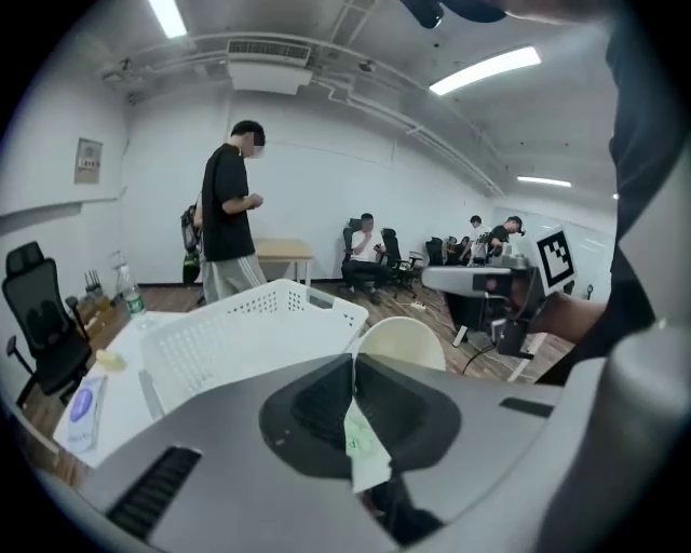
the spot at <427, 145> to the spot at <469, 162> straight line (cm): 96
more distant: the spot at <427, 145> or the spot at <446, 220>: spot at <446, 220>
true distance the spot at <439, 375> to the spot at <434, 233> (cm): 405
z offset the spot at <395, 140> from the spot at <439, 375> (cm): 231
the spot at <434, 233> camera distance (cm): 347
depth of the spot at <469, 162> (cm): 252
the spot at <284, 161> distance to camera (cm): 192
